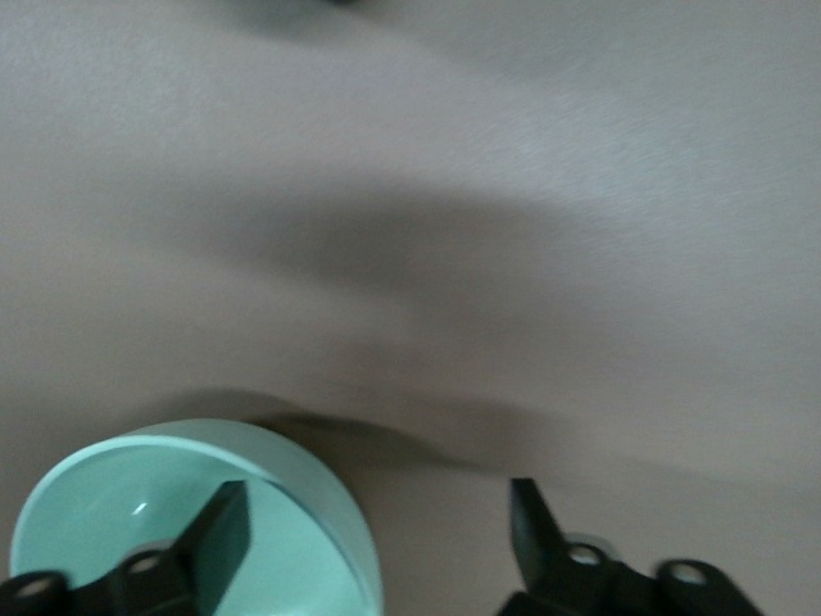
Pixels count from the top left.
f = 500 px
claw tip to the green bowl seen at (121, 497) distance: 0.121 meters
